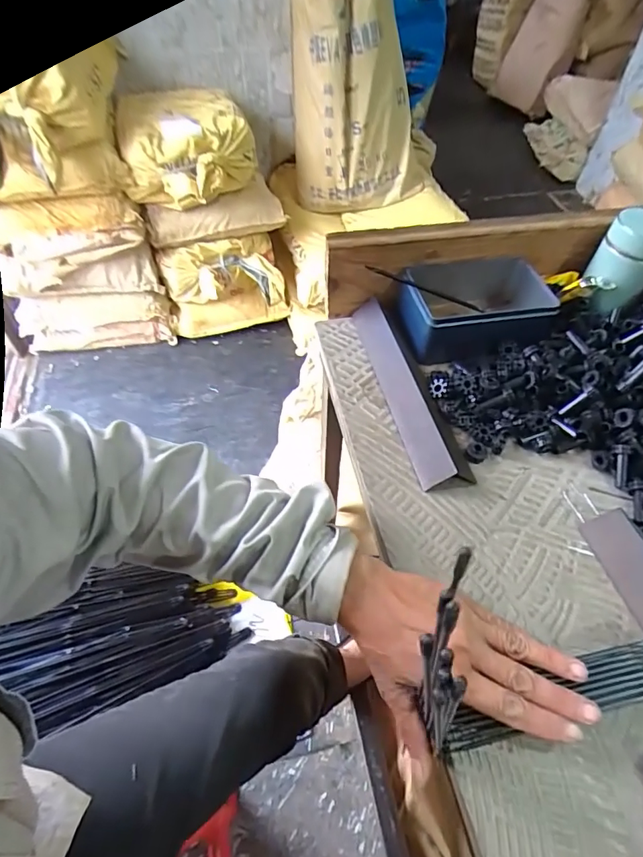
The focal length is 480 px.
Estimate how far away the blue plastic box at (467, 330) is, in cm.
51.7
